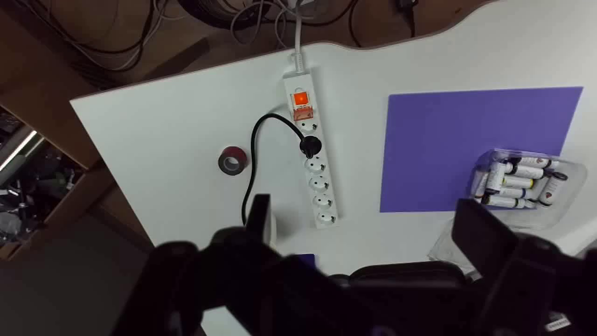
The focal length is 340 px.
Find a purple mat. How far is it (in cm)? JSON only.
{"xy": [429, 150], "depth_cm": 65.3}
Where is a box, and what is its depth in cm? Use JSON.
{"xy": [572, 196], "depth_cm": 62.0}
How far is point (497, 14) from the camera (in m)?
0.53
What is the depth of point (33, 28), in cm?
123.4
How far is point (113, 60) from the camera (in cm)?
134.2
